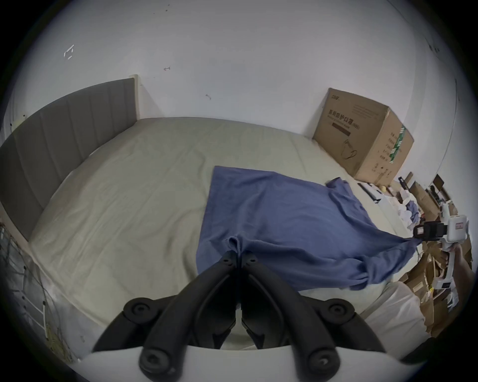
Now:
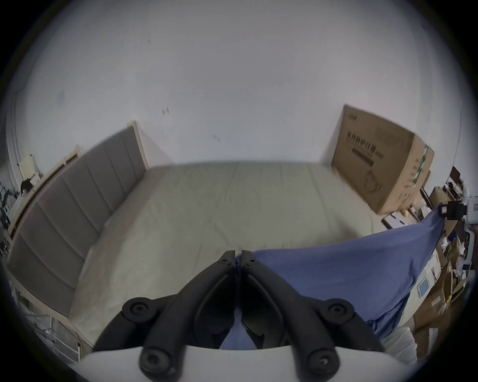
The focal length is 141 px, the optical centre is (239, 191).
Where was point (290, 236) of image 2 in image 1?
[267, 166]
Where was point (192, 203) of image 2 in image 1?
[177, 138]
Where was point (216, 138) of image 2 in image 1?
[208, 96]
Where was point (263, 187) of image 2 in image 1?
[244, 136]
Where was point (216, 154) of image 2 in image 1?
[206, 111]
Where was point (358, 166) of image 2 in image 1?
[336, 137]
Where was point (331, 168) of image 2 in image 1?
[312, 141]
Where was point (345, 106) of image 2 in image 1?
[330, 89]
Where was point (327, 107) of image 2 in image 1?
[313, 86]
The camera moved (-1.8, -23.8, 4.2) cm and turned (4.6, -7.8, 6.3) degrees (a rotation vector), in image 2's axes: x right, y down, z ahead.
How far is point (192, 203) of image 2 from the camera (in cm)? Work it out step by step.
Same point in image 1: (177, 138)
Lens distortion: too large to triangulate
Estimated depth ~ 63.5 cm
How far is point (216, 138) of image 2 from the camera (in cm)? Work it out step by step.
Same point in image 1: (208, 96)
Lens distortion: too large to triangulate
Estimated depth ~ 90.3 cm
